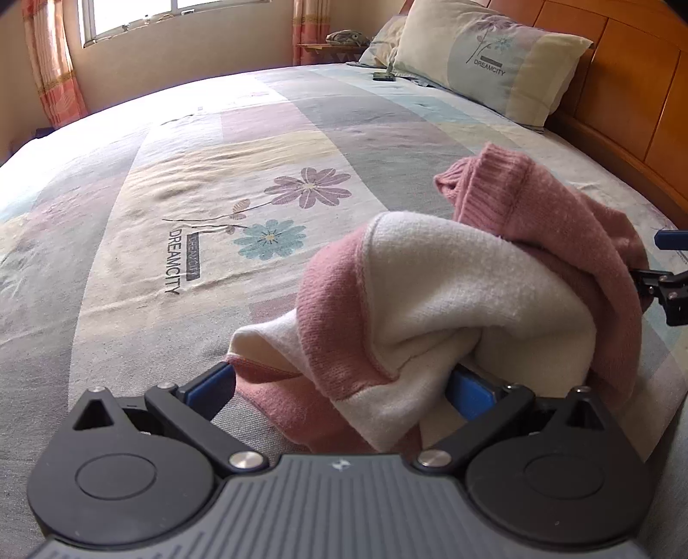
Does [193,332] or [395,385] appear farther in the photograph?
[193,332]

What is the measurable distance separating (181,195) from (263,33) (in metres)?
2.184

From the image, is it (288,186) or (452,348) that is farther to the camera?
(288,186)

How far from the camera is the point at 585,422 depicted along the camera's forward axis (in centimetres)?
6.9

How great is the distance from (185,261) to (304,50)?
2205mm

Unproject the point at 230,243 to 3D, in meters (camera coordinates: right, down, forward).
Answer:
(-0.110, -0.047, 0.305)

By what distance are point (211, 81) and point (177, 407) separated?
4.360 ft

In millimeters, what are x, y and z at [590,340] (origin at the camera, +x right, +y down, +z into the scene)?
(112, 22, 110)

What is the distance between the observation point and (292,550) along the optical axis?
0.037 meters

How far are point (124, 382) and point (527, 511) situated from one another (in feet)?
0.829

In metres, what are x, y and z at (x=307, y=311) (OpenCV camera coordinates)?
(-0.016, 0.010, 0.149)

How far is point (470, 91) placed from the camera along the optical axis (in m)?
0.766

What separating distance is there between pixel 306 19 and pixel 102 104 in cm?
157.7

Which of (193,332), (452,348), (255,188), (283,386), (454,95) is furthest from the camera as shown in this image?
(454,95)

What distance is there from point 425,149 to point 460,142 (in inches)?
4.18

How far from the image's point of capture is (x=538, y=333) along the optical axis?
0.117 metres

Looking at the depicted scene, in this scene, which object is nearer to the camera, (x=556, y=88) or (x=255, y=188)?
(x=255, y=188)

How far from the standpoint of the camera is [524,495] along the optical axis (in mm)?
44

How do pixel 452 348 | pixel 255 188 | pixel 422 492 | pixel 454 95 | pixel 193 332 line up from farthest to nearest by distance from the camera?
pixel 454 95
pixel 255 188
pixel 193 332
pixel 452 348
pixel 422 492

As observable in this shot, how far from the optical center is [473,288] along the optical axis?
121mm

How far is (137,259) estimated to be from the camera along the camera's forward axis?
0.284 meters

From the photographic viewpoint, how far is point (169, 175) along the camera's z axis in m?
0.404

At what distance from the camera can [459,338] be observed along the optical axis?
0.448 feet
